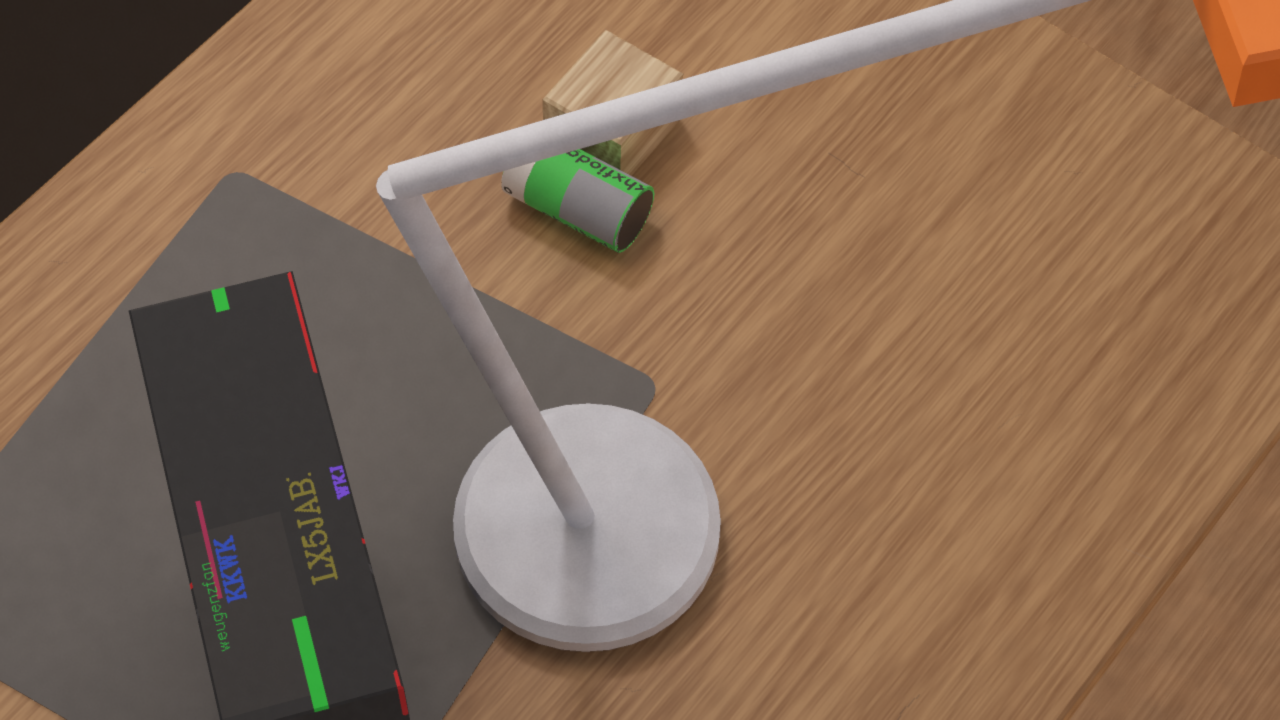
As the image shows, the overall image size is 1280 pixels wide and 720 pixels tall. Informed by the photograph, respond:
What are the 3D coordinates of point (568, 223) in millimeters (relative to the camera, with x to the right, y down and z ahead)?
(-32, -61, 1051)

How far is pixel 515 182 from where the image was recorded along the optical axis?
1052 mm

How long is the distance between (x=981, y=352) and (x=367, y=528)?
27.9 centimetres

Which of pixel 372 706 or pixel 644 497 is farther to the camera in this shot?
pixel 644 497

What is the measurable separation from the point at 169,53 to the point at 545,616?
33.55 inches

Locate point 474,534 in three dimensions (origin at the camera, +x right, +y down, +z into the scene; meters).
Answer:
(-0.068, 0.072, 0.968)

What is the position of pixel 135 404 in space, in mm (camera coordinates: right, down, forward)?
(-217, 19, 1017)

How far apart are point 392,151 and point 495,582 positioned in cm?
23.4

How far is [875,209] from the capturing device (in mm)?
1075

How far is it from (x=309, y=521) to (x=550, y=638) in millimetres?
216

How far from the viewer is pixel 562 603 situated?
0.953 metres

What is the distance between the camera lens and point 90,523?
3.242 feet

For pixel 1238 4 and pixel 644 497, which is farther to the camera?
pixel 644 497

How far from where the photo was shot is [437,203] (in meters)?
1.073

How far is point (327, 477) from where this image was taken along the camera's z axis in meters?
0.762

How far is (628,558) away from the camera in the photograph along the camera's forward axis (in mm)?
963

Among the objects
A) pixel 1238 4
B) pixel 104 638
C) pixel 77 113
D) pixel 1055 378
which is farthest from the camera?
pixel 77 113

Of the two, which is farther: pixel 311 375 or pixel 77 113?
pixel 77 113

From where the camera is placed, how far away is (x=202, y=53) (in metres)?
1.115

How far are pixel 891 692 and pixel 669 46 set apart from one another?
34.0cm

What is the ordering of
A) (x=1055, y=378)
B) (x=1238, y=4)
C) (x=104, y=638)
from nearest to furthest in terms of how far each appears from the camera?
1. (x=1238, y=4)
2. (x=104, y=638)
3. (x=1055, y=378)

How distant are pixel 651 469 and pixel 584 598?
0.065 metres

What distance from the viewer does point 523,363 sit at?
103.0cm
